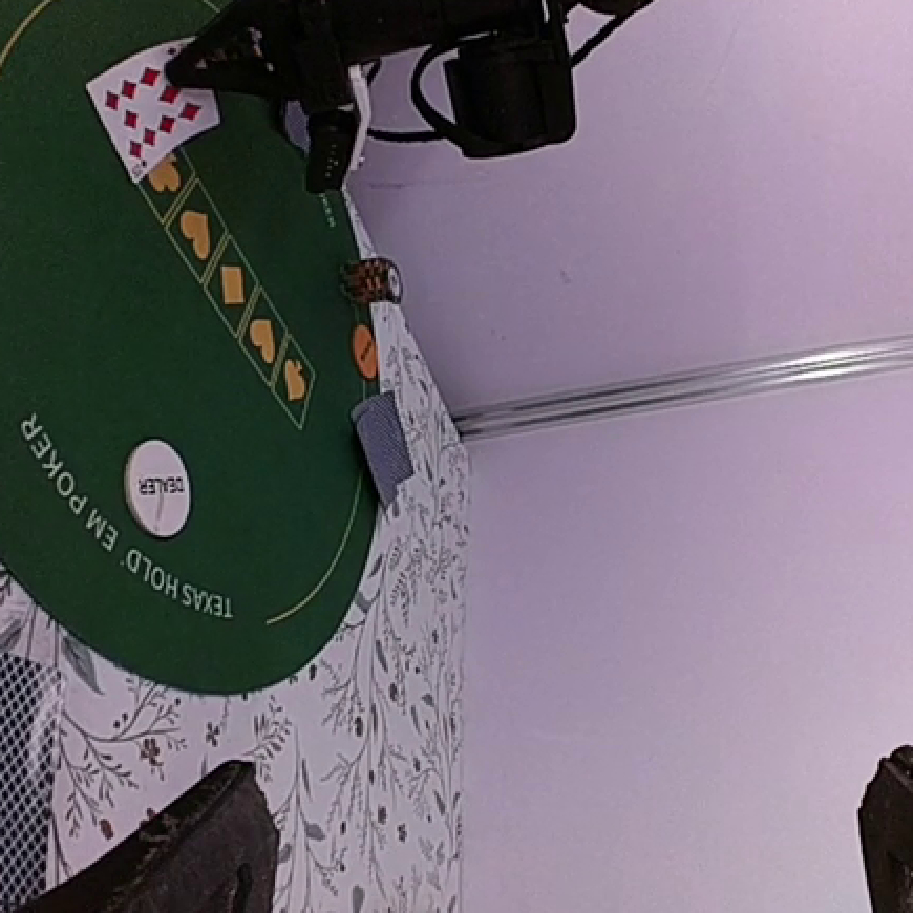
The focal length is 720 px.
[request] Where does the white dealer token at (158, 483) sit, left or right, with respect to the gripper?
[reply] left
[request] Where does the red-pip card at (147, 116) sit, left or right, with respect to the gripper?
[reply] left
[request] If the hand keeps moving straight where it points, how far until the fingertips are level with the red-pip card at (147, 116)?
[reply] around 304 millimeters
